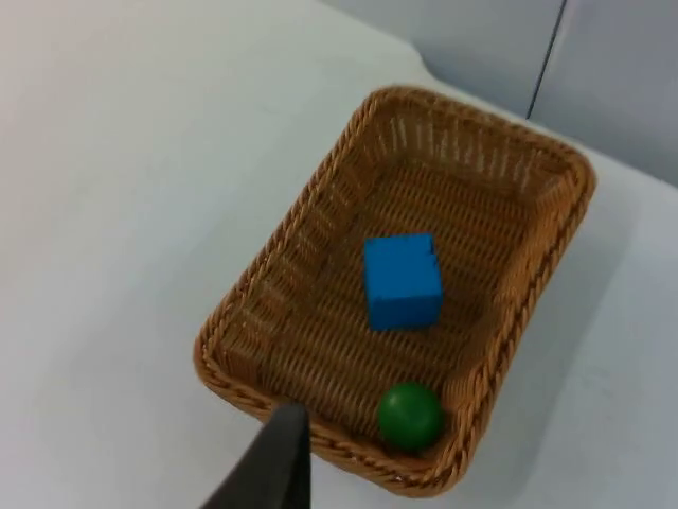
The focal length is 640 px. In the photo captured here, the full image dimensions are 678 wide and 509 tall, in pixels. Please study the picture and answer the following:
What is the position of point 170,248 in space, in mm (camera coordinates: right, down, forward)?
(-142, -21, 546)

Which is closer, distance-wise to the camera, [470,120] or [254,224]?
[470,120]

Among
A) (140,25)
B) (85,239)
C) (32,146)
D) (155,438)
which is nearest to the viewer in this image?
(155,438)

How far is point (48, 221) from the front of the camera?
1.851ft

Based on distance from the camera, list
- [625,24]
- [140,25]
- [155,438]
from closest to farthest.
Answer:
[155,438], [625,24], [140,25]

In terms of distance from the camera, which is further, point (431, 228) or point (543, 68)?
point (543, 68)

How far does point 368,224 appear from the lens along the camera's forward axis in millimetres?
535

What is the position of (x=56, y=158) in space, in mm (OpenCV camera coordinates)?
(-258, -105, 597)

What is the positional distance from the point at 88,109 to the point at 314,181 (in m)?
0.272

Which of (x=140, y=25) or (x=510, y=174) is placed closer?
(x=510, y=174)

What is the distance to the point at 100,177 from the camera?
1.921 feet

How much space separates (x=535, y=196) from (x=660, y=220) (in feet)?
0.360

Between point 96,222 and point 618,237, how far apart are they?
0.440 m

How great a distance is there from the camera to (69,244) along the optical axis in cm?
55.2

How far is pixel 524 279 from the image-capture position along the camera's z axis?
1.493 ft

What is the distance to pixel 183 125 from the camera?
2.007 ft

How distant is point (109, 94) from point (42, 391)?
0.300 metres

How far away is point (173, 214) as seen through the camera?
563mm

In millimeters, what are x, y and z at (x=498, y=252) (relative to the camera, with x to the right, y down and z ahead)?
(128, -16, 516)

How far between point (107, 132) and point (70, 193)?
7.3 centimetres

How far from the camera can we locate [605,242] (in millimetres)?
534

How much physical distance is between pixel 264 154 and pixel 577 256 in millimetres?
286

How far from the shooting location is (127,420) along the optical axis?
0.475 m
